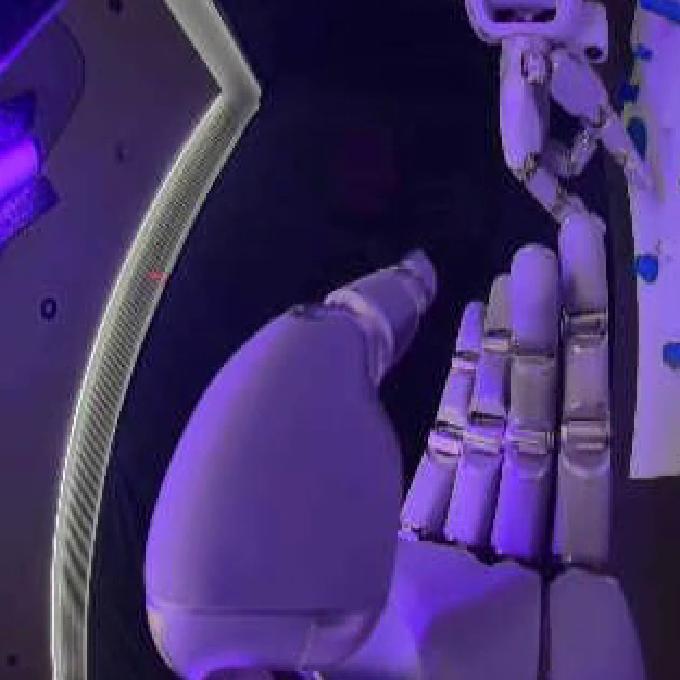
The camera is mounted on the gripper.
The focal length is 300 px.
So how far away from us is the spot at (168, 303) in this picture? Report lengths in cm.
~122.8 cm
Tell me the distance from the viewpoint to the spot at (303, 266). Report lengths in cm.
~99.5 cm
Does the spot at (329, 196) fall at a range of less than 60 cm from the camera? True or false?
false
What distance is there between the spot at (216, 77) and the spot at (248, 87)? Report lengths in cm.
~22.3 cm
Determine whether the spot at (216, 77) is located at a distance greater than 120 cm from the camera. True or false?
true
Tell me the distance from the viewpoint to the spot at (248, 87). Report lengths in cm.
~165.4 cm
